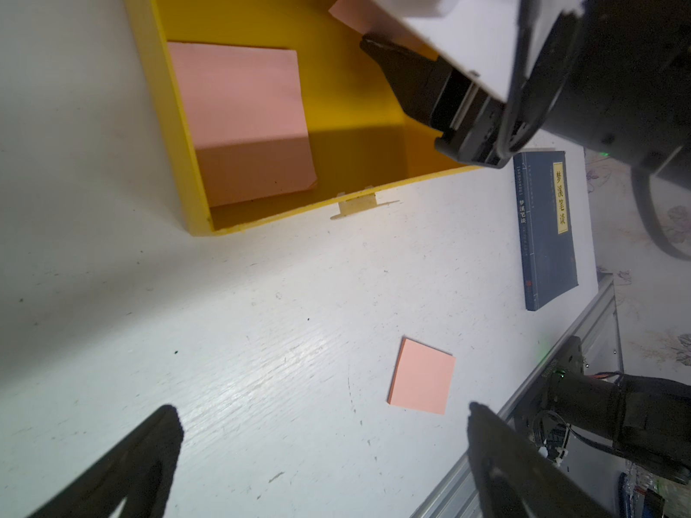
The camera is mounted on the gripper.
how far away is the dark blue book at 547,229 from the camera in this shot
I need it in inches. Reply in plain English. -> Maybe 15.7 inches.
Which is closest to the camera between the spot at pixel 659,206 and the spot at pixel 613,61? Reply in plain English. -> The closer one is the spot at pixel 613,61.
Relative to the camera, is the spot at pixel 629,219 farther off than the spot at pixel 226,411? -> yes
How much distance separates the camera from the spot at pixel 280,301 in inches? Reply in plain English. -> 7.3 inches or so.
What's the depth to the spot at pixel 235,68 in inches? Reply in plain English. -> That's 6.5 inches.
What's the distance from my viewpoint to the spot at pixel 239,142 in inches? Reply in plain English. -> It's about 6.5 inches away.
